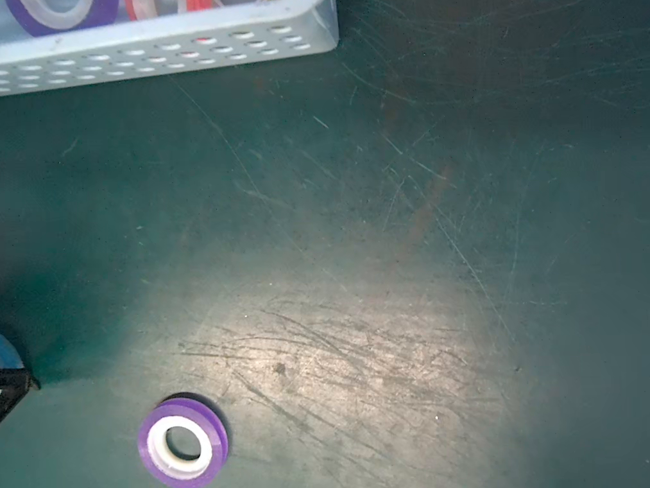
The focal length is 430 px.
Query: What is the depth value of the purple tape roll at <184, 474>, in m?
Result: The camera is 0.265 metres from the purple tape roll at <184, 474>.
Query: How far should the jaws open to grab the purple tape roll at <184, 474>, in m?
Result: Around 0.052 metres, I'd say.
